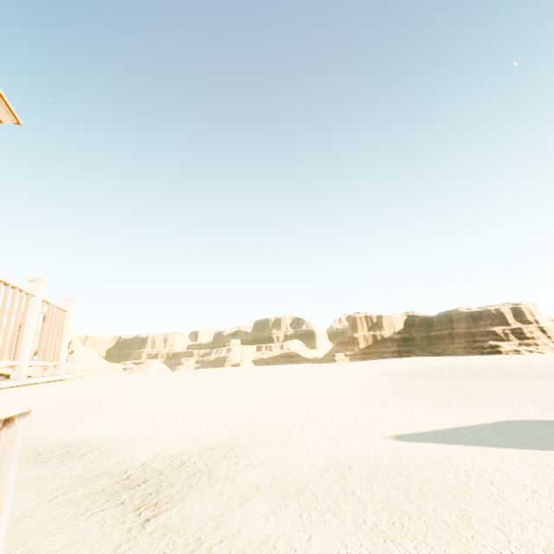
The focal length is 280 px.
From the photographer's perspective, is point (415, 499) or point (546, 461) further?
point (546, 461)

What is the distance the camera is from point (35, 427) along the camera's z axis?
18219 mm

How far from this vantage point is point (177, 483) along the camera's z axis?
838 cm

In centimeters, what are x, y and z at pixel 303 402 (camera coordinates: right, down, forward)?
(200, 954, 2098)

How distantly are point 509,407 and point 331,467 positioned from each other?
13.1m

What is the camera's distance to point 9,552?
5637 millimetres

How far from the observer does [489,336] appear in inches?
2876

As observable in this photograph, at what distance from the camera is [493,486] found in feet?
23.0

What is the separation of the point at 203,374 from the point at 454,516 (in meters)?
77.0

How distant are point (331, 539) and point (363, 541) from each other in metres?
0.61

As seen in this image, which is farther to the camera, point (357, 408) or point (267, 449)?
point (357, 408)

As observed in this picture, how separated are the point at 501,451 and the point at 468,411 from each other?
21.7 ft

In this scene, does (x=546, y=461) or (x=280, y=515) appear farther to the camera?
(x=546, y=461)

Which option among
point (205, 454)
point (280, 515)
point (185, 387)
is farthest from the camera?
point (185, 387)

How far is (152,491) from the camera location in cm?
797

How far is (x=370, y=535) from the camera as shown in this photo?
5469 millimetres

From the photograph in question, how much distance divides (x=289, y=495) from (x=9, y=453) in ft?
21.0

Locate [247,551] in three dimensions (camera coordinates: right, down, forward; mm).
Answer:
(-563, 5186, 5227)

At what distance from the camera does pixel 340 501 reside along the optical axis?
678 cm

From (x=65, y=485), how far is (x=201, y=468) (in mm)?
4176

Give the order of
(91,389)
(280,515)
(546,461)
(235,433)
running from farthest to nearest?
1. (91,389)
2. (235,433)
3. (546,461)
4. (280,515)

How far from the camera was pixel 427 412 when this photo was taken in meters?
15.4

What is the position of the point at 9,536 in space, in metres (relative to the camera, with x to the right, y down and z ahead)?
(-5.98, 5.81, 6.21)
